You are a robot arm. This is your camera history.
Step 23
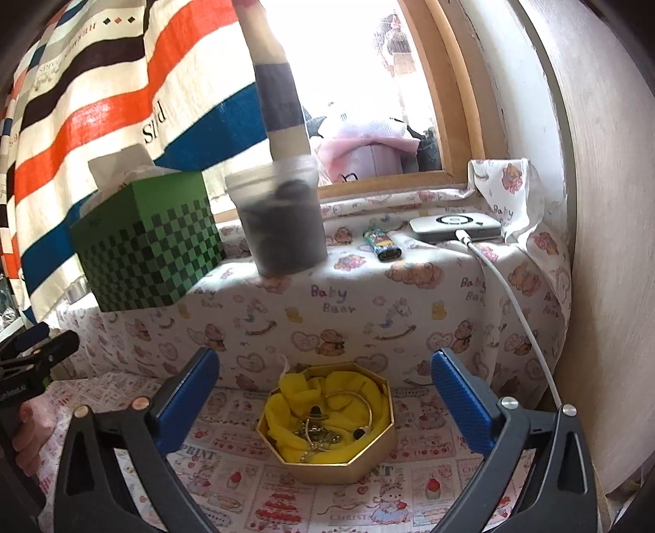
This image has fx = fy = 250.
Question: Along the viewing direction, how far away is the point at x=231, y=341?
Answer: 25.4 centimetres

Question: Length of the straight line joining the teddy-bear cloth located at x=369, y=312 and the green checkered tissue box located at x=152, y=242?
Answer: 21.2 centimetres

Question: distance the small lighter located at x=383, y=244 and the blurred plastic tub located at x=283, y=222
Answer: 9.4 centimetres

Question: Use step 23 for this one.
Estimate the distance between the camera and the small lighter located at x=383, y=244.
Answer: 22.7 centimetres

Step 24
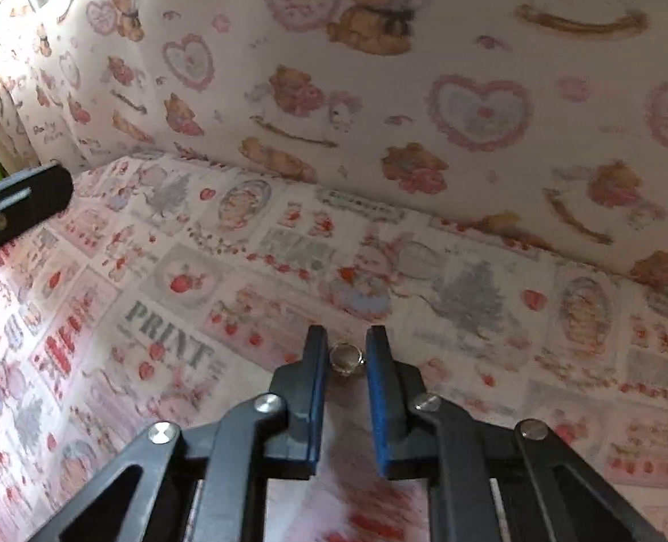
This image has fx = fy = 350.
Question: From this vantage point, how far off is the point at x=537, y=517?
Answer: 4.3 centimetres

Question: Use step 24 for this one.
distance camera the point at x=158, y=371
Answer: 13.0 centimetres

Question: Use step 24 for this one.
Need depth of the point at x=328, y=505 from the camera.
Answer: 10.1 centimetres

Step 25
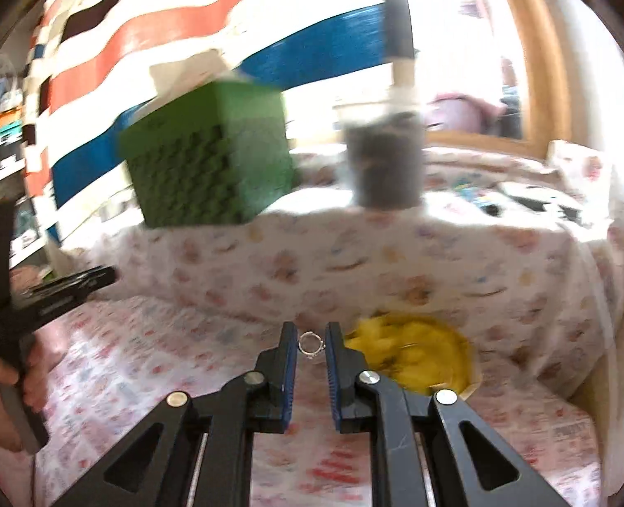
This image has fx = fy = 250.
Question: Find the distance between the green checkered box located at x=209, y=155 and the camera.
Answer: 19.2 centimetres

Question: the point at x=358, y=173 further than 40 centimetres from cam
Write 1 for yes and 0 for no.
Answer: 0

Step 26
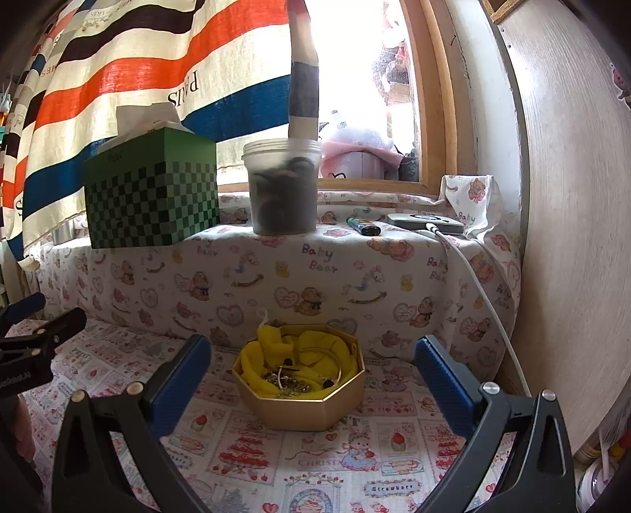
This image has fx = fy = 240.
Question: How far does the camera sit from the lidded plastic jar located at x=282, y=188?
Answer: 24.4 centimetres

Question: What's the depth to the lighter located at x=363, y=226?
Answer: 25.4 centimetres

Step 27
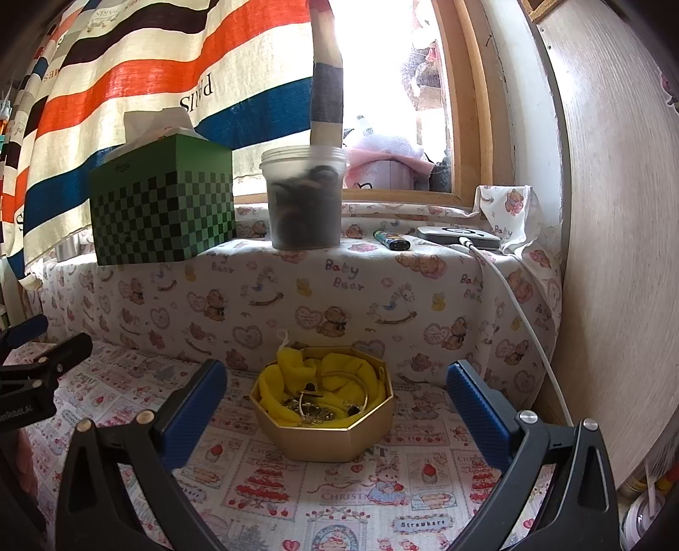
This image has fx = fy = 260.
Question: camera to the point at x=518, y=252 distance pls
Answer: 22.4 centimetres

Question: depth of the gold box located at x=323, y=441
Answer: 15.9 centimetres

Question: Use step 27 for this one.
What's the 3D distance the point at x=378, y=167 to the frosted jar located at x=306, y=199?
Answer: 20.9 centimetres

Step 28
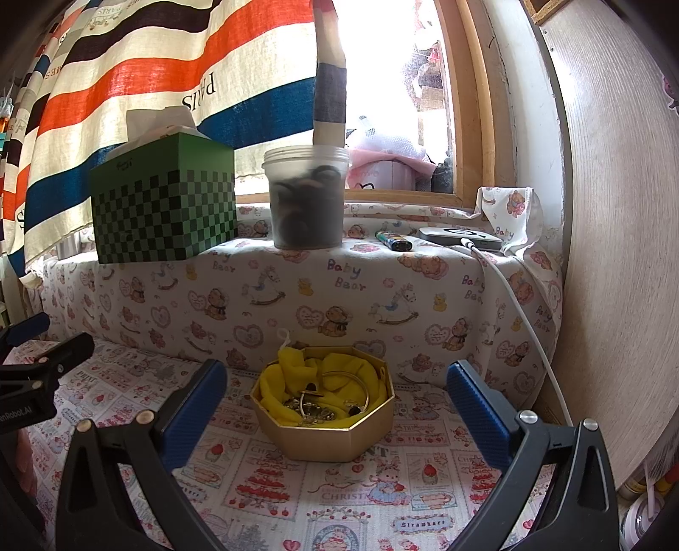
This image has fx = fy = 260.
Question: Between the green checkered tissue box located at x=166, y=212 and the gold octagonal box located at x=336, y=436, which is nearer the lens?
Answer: the gold octagonal box

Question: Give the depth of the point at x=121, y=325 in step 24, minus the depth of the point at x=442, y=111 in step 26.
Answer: -16.9 centimetres

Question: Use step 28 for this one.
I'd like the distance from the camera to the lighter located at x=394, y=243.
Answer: 24.8 centimetres

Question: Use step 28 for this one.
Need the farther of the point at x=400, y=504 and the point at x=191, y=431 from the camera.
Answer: the point at x=400, y=504

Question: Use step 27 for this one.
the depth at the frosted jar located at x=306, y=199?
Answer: 24.2 centimetres

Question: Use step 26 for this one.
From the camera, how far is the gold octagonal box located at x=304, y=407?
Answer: 15.9 centimetres

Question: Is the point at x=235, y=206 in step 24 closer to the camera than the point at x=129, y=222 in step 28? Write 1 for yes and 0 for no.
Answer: 1

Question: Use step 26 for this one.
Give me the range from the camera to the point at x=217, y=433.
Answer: 15.9 centimetres

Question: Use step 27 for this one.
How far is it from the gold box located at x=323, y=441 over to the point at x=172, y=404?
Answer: 12.7 centimetres

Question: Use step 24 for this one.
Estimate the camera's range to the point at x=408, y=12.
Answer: 8.2 centimetres

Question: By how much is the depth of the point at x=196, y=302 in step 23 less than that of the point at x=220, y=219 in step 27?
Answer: 5.7 centimetres

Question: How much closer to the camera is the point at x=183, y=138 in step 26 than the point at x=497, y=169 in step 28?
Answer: 7.0 centimetres

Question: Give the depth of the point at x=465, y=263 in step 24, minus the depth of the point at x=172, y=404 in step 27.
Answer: 8.1 centimetres

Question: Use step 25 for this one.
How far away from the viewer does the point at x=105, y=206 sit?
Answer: 40.7 centimetres

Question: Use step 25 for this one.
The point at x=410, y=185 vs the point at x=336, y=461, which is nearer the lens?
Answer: the point at x=336, y=461

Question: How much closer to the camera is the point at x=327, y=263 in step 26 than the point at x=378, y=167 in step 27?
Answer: 15.3 centimetres

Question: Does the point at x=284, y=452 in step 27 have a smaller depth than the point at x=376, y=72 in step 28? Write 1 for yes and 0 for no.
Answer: 1

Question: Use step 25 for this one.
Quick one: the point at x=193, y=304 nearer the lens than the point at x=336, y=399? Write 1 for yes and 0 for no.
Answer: 0

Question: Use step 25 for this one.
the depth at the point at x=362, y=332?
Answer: 20.5 centimetres

